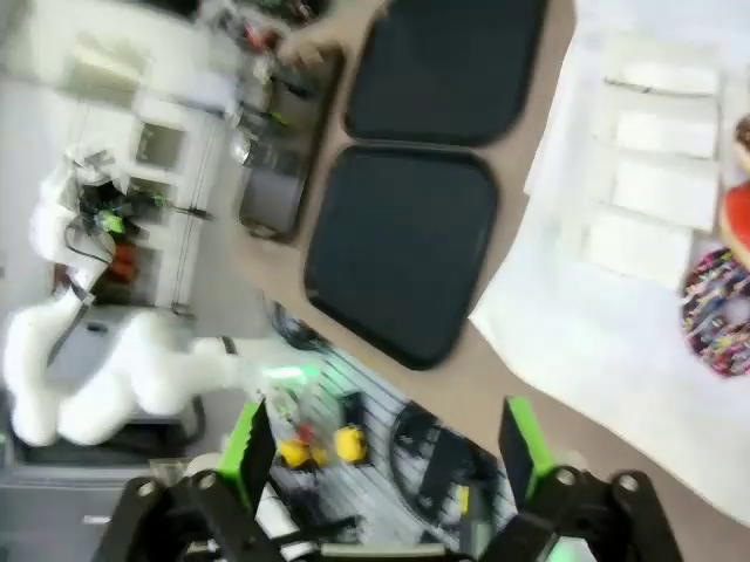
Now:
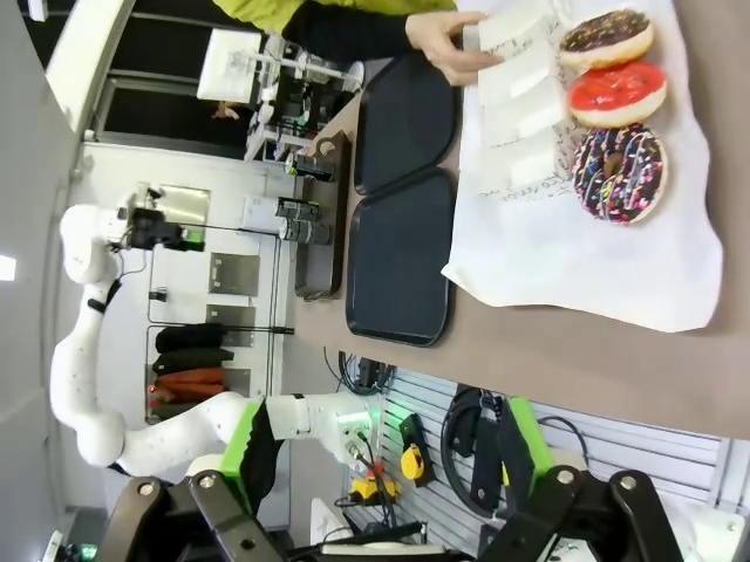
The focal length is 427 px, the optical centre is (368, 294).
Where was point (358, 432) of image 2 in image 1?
[288, 389]
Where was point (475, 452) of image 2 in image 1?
[425, 459]
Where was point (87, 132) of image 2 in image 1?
out of view
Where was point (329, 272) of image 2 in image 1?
[287, 211]
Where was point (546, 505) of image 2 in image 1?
on the gripper
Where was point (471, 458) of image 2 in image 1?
[420, 461]
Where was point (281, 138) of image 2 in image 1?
[240, 10]
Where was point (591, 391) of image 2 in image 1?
hidden
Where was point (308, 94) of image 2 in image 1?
out of view
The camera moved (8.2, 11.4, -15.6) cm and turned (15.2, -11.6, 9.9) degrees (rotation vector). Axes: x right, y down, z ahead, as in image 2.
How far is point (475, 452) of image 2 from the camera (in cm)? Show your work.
Same point in image 1: (425, 459)
Lens distortion: too large to triangulate
Estimated depth ≈ 66.1 cm
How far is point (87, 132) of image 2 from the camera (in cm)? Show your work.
Same point in image 1: out of view, so can't triangulate
Estimated depth ≈ 322.7 cm
